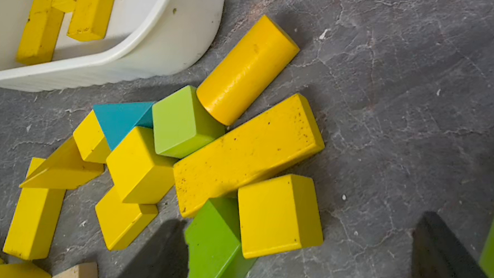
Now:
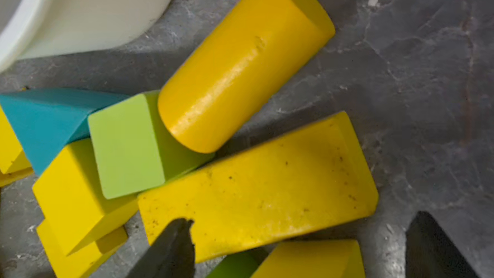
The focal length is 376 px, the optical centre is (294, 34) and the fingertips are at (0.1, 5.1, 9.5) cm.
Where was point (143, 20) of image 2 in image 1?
[193, 54]
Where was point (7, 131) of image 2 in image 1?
[94, 125]
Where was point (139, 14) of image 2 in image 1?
[193, 48]
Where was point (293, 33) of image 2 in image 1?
[278, 46]
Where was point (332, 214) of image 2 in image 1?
[294, 149]
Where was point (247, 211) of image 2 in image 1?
[244, 158]
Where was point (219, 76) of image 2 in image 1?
[237, 73]
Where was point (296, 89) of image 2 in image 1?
[278, 91]
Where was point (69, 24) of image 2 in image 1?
[158, 41]
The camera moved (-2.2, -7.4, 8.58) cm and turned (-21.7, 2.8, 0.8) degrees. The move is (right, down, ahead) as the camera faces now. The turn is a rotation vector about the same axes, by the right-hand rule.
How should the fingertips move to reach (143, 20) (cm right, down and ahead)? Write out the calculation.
Same point in image 1: (193, 54)
Lens distortion: small
Corrected for the turn = (193, 54) rotated by (21.7, -2.8, -0.8) degrees = (166, -92)
Shift in y = -92 - 20 = -112 px
Pixels from centre = -92 - 34 = -126 px
Depth = (focal length * move down - pixels from centre * move ahead) / shift = (376 * (-7.4) - (-126) * 8.58) / (-112) = (-2782.4 - (-1081.08)) / (-112) = -1701.32 / (-112) = 15.2 cm
Right of the camera = (x - centre x) * depth / focal length = (143 - 294) * 15.2 / 376 = -6.1 cm
Down from the camera = (y - centre y) * depth / focal length = (20 - 34) * 15.2 / 376 = -0.6 cm
From the fingertips = (right, down, depth) - fingertips = (-6.1, -0.6, 15.2) - (0.1, 5.1, 9.5) = (-6.2, -5.7, 5.7) cm
Between the fingers? no
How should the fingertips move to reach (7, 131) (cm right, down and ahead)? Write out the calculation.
Same point in image 1: (94, 125)
Lens distortion: small
Corrected for the turn = (94, 125) rotated by (21.7, -2.8, -0.8) degrees = (74, -16)
Shift in y = -16 - 131 = -147 px
Pixels from centre = -16 - 34 = -50 px
Depth = (focal length * move down - pixels from centre * move ahead) / shift = (376 * (-7.4) - (-50) * 8.58) / (-147) = (-2782.4 - (-429)) / (-147) = -2353.4 / (-147) = 16.0 cm
Right of the camera ≈ -12.2 cm
Down from the camera ≈ 3.9 cm
From the fingertips = (right, down, depth) - fingertips = (-12.2, 3.9, 16.0) - (0.1, 5.1, 9.5) = (-12.3, -1.2, 6.5) cm
Between the fingers? no
